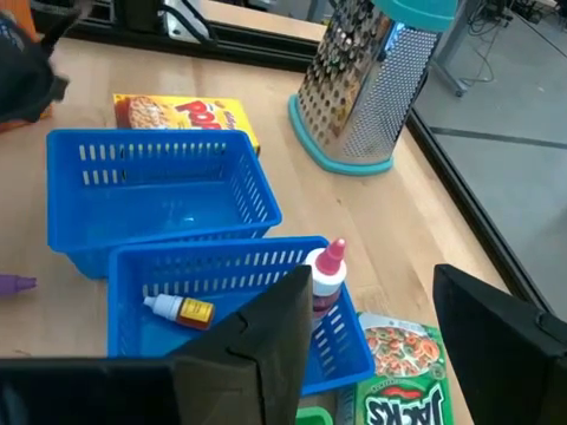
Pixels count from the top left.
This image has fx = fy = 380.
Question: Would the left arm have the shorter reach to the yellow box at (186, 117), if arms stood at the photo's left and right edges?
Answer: yes

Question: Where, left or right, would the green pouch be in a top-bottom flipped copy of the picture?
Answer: right

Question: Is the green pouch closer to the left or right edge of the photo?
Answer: right

